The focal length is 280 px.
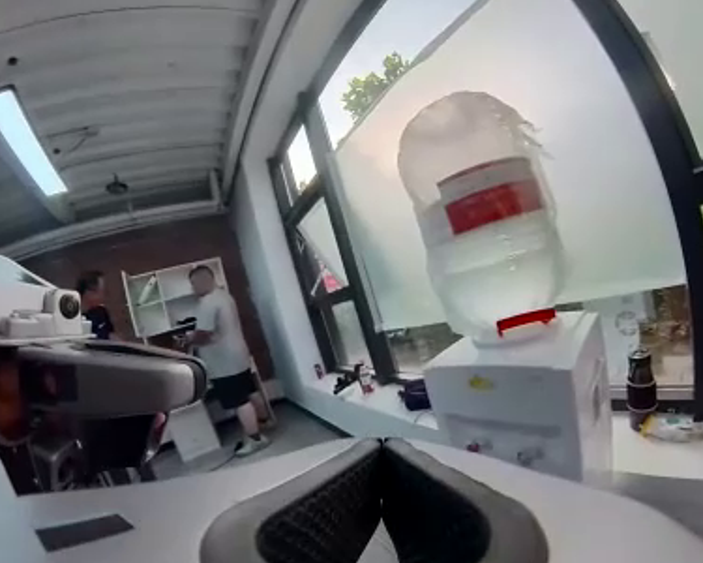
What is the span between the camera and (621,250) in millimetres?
658

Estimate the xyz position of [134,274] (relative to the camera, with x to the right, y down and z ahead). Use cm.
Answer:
(-239.2, -10.4, 278.5)

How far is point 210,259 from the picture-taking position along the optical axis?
10.285ft

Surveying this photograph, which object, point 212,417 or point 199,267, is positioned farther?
point 212,417

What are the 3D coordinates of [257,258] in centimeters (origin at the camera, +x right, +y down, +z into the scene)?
(-94.9, -24.2, 285.1)

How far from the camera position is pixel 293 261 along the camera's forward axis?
2.730 meters

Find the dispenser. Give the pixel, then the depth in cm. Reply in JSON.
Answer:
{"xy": [527, 387], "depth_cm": 37.2}

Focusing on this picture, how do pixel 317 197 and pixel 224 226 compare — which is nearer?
pixel 317 197

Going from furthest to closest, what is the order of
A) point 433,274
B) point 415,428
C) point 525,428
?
point 415,428 > point 433,274 > point 525,428

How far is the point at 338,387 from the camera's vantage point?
197.8 centimetres

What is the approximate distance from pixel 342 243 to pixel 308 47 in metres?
1.330

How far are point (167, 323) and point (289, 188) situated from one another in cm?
187.8

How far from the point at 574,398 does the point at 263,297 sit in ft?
9.730

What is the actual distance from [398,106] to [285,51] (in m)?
0.911

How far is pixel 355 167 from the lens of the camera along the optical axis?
5.801ft

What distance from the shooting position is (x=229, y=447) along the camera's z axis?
2327mm

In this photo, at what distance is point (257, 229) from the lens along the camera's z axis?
2643 mm

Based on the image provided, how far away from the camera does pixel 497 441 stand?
434 mm
